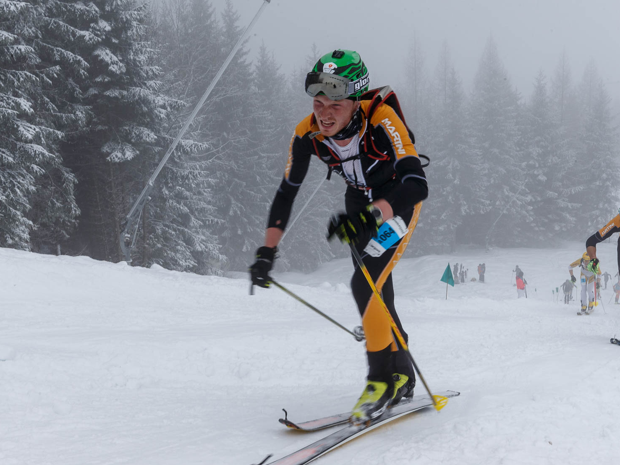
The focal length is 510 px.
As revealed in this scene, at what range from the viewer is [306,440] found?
3160 millimetres

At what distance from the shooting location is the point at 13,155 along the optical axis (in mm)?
13426

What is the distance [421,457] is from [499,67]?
172 ft

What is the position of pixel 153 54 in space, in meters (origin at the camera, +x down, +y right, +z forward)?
(-6.38, -5.62, 18.16)

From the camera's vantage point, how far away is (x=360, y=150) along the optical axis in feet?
11.6

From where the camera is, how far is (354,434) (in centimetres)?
311

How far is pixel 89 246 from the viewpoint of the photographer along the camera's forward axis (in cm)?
2027

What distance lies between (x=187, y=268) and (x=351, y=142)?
1869cm

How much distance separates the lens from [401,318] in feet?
29.8

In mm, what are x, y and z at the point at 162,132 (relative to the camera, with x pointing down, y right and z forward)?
(-3818, -5633, 19374)

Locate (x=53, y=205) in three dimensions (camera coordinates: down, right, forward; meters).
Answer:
(-0.82, -7.90, 15.65)

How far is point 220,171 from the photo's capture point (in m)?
33.5

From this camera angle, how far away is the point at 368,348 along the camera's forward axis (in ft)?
11.5

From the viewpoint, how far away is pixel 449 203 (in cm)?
4344

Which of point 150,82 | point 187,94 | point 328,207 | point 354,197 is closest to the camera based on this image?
point 354,197

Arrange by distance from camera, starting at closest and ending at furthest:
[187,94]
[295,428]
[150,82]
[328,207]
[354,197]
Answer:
[295,428], [354,197], [150,82], [187,94], [328,207]

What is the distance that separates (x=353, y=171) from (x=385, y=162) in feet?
0.82

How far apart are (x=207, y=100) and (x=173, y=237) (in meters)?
15.0

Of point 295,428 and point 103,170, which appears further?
point 103,170

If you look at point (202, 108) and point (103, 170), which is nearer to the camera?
point (103, 170)

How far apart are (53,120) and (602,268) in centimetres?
3450

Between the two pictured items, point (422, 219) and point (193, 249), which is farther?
point (422, 219)

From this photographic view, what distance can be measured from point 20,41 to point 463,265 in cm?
3122
